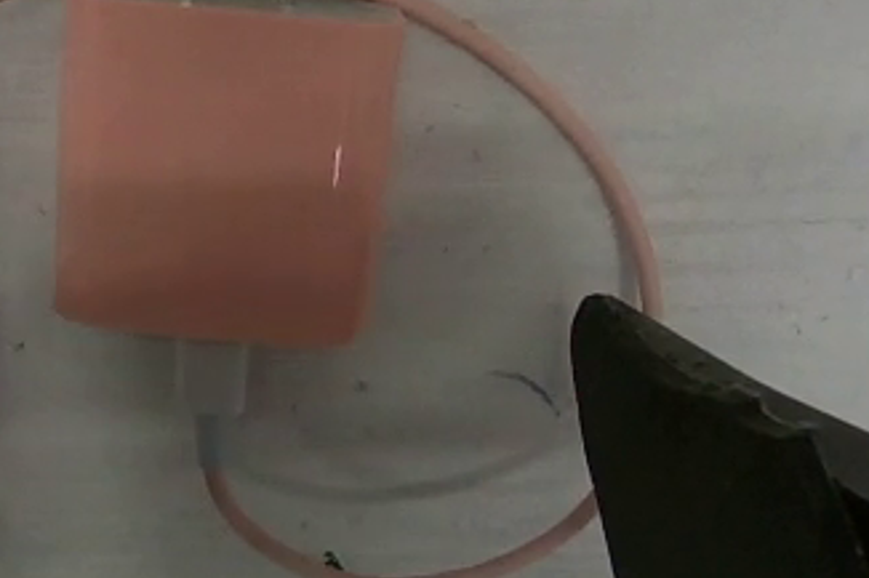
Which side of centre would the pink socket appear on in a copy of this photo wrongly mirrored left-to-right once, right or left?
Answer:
Right.
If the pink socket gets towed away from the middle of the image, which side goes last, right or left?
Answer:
Right.
